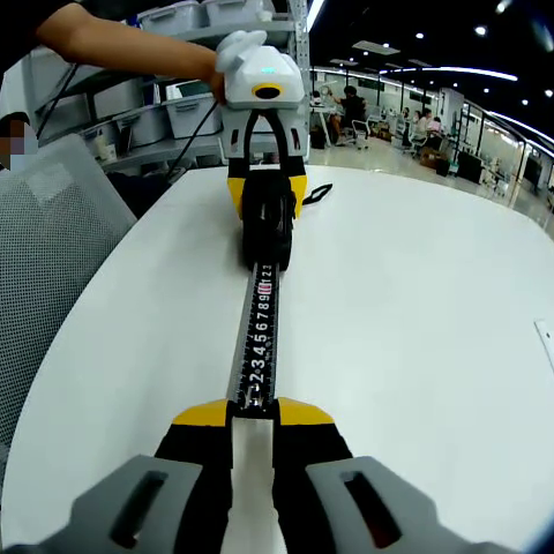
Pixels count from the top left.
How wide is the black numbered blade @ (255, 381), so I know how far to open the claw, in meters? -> About 0.02 meters, judging by the image.
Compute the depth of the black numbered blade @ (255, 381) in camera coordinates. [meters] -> The depth is 0.13 meters.
